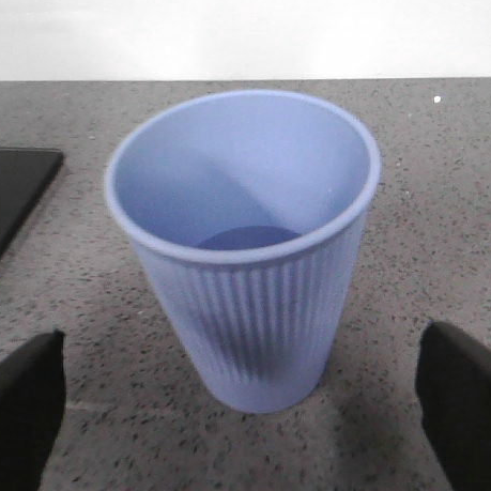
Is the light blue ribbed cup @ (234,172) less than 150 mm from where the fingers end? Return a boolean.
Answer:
true
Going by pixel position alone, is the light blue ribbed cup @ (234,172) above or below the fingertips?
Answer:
above
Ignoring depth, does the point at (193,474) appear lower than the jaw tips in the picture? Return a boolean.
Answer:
true
